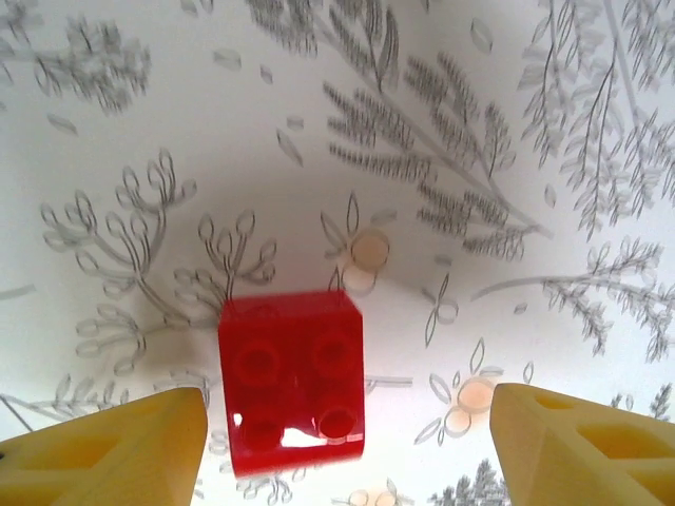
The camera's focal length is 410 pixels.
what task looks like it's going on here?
it looks like the gripper is lining up to pick up the red brick.

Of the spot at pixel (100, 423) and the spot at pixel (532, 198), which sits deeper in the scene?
The farther one is the spot at pixel (532, 198).

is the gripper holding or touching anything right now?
no, nothing

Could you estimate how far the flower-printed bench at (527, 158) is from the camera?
Roughly 0.113 m.

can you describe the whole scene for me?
a red toy brick with four round studs sits on a white surface printed with grey leafy branches and small peach-coloured dots. two yellow gripper fingers poke in from the bottom left and bottom right corners. the brick is shiny, with a bright reflection near its lower edge.

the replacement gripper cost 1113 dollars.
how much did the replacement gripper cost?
1113 dollars

